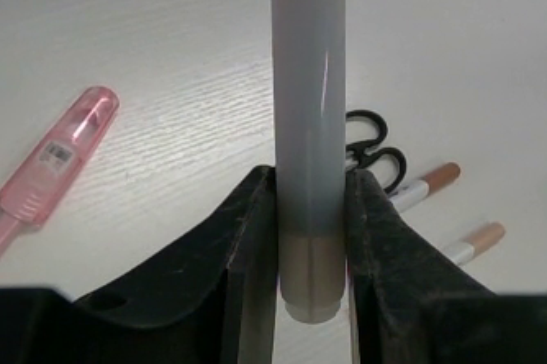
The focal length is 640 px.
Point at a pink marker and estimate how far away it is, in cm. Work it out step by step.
Pixel: (45, 176)
Edges: (21, 164), (61, 197)
Apparent span = sqrt((61 - 21)^2 + (197 - 164)^2) = 52 px
True span ≈ 2.7 cm
Depth = focal length * true span / apparent span = 640 * 2.7 / 52 = 33.2 cm
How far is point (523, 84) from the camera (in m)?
0.495
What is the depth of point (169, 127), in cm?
38.1
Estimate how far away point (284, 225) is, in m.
0.106
